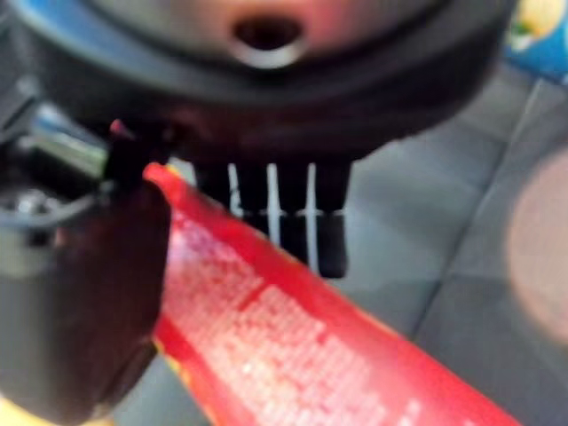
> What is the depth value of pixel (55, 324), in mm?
~53 millimeters
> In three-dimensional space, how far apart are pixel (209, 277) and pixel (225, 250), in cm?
~1 centimeter
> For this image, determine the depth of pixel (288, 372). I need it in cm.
~7 centimeters
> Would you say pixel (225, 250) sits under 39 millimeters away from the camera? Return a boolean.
False
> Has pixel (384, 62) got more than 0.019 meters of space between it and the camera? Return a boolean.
True
